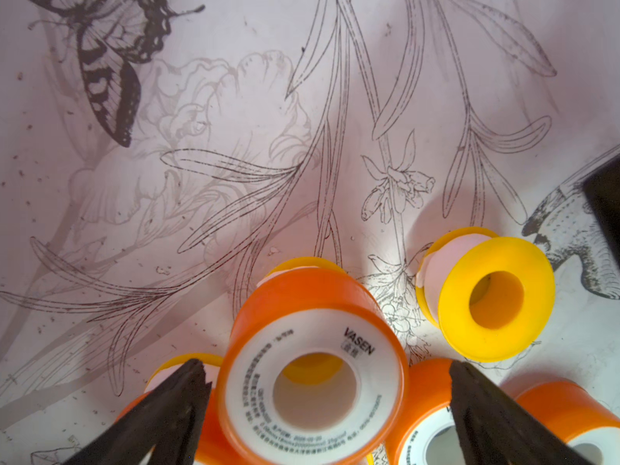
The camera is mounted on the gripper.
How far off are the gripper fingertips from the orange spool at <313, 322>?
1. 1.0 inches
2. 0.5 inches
1.
